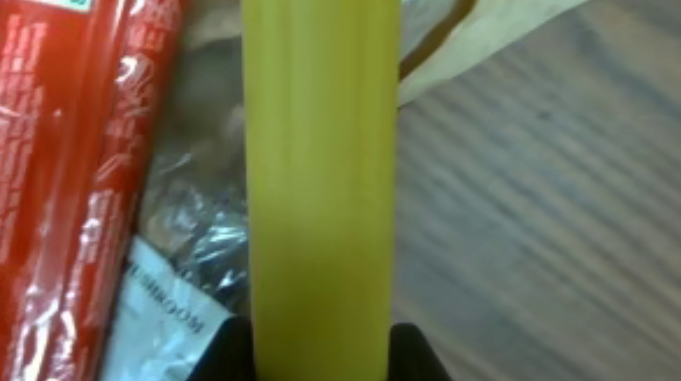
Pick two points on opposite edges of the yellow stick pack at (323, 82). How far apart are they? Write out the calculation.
True size ≈ 1.4 cm
Edges: (245, 82), (396, 82)
Size in pixels = 396 - 245 = 151 px
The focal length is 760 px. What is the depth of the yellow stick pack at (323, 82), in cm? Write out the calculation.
Depth = focal length * true size / size in pixels = 760 * 1.4 / 151 = 7.0 cm
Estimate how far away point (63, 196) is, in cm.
12.0
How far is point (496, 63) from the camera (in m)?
0.17
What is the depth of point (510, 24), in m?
0.16
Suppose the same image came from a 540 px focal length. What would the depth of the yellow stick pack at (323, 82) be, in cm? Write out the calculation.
Depth = focal length * true size / size in pixels = 540 * 1.4 / 151 = 5.0 cm
